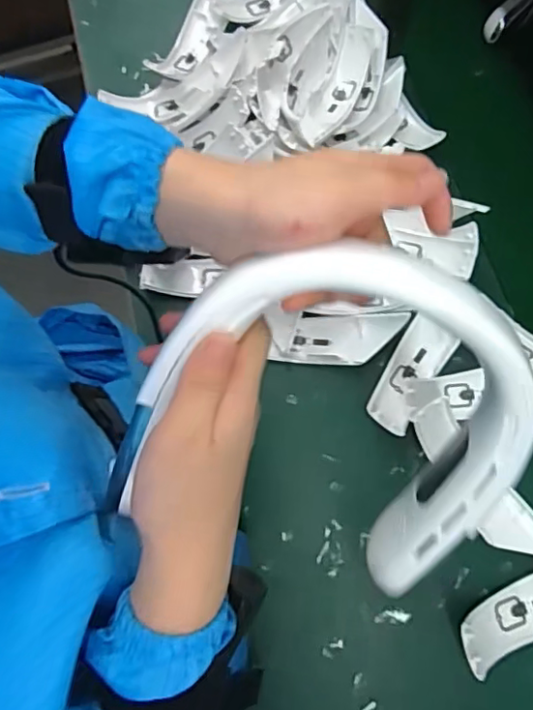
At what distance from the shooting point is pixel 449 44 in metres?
0.724

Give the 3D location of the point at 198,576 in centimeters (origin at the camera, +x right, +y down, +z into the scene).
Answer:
(-2.7, 9.5, 28.2)

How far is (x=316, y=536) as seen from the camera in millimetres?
574

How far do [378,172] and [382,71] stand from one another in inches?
17.74

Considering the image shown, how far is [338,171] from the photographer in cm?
24.5

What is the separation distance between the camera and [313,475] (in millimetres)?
583

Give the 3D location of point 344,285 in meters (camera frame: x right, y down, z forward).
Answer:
(0.039, -0.036, 0.260)

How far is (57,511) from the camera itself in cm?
28.7

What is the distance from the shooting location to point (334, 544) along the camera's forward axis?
57.0cm

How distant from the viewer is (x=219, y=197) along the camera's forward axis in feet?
0.836

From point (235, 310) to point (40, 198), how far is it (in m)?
0.106

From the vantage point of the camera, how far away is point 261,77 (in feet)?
2.002

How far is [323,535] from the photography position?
0.574 meters

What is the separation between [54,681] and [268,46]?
634mm

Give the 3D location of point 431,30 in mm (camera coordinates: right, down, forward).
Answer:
(238, -467, 729)
